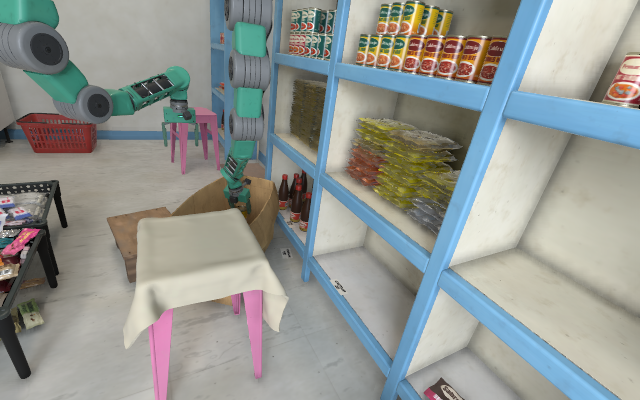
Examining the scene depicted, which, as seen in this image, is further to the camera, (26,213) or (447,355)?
(26,213)

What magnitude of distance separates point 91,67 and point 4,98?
60.9cm

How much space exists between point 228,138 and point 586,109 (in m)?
2.412

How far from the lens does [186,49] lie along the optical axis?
2.642m

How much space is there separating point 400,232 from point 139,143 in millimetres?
2696

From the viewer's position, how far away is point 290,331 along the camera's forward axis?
108.1 centimetres

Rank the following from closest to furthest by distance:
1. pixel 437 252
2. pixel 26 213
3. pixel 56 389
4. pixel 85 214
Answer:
pixel 437 252 < pixel 56 389 < pixel 26 213 < pixel 85 214

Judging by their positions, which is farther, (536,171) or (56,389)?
(56,389)

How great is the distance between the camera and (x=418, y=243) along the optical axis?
74.1 cm

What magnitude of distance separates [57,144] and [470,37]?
2.984m

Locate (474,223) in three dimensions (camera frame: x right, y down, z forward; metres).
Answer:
(0.328, 0.050, 0.636)

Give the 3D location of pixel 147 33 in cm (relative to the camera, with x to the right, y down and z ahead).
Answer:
(-142.3, -137.4, 247.0)

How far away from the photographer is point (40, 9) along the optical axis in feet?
2.090

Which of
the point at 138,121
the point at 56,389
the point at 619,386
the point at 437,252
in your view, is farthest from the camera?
the point at 138,121

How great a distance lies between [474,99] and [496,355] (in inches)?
29.35

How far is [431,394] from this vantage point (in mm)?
778

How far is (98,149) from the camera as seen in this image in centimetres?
241.5

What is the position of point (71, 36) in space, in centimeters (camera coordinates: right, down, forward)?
(-188.5, -124.0, 227.1)

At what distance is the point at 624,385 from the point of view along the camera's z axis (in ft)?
1.471

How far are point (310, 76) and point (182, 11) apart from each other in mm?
1782

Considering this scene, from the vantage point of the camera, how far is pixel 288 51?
1400 mm

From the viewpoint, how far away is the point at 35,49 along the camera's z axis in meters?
0.636

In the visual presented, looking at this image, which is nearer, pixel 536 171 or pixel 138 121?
pixel 536 171
